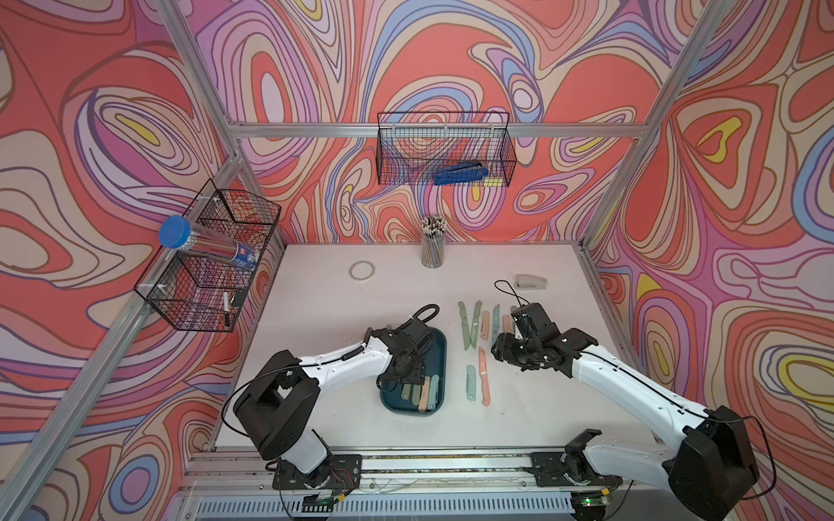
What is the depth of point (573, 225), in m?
1.223
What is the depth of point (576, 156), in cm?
101.3
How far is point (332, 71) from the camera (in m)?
0.823
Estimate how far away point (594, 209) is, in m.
1.167
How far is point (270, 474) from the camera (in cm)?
75.1
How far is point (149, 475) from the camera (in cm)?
65.2
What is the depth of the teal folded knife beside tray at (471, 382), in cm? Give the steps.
True size ~ 9.8 cm
Edges: (471, 364), (471, 401)
Size in the image = 401 - 364 = 37 px
Focal length ~ 320 px
Depth = focal length * true size / size in the image = 320 * 9.8 / 37 = 84.8 cm
